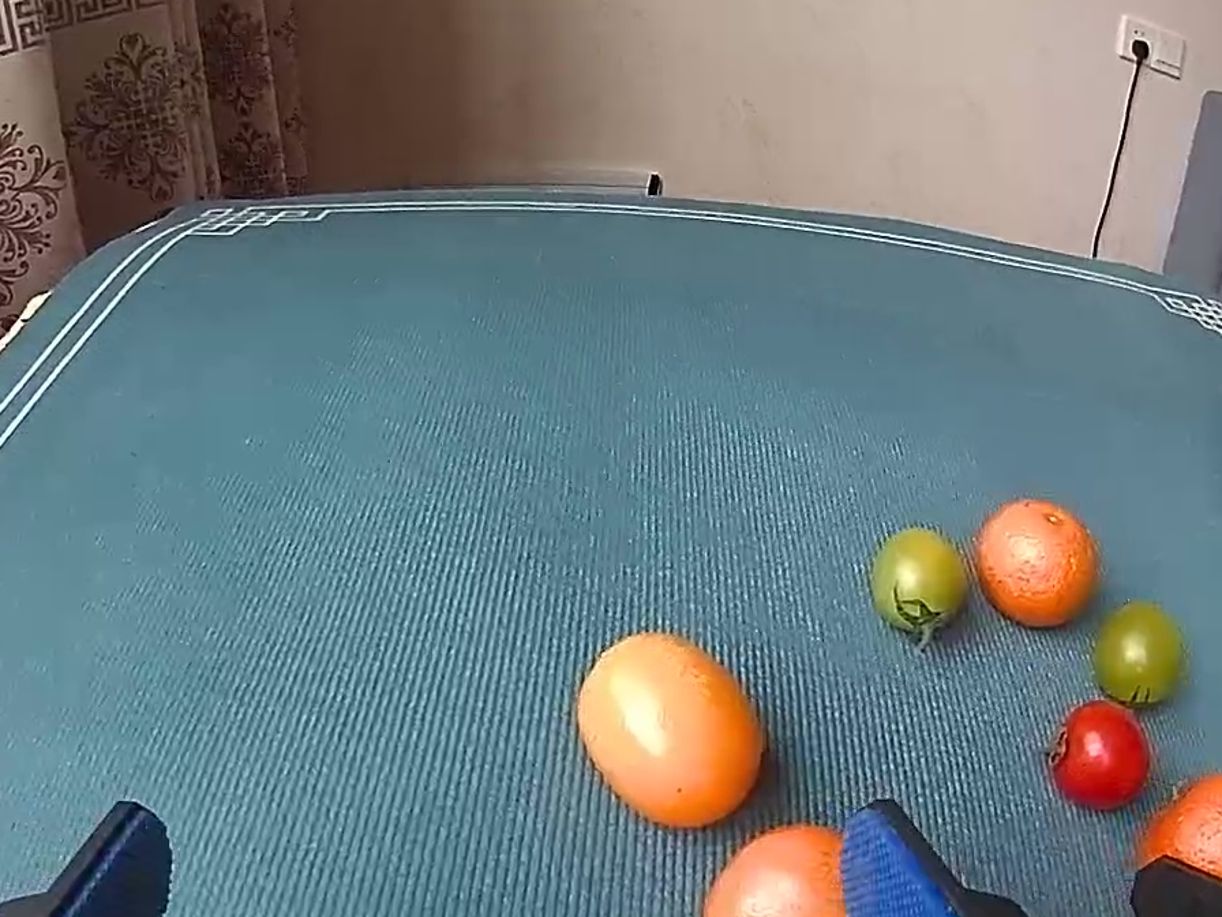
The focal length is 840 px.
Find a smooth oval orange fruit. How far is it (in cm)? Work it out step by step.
Location: (670, 732)
Opposite edges: (597, 658), (741, 802)
Span in the image = sqrt((741 - 597)^2 + (802 - 658)^2) = 204 px
Real span ≈ 4.4 cm
Depth = focal length * real span / span in the image = 840 * 4.4 / 204 = 18.1 cm
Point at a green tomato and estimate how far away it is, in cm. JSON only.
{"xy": [1139, 646], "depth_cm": 18.7}
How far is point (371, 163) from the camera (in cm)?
130.5
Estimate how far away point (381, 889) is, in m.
0.17
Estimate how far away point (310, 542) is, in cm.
24.8
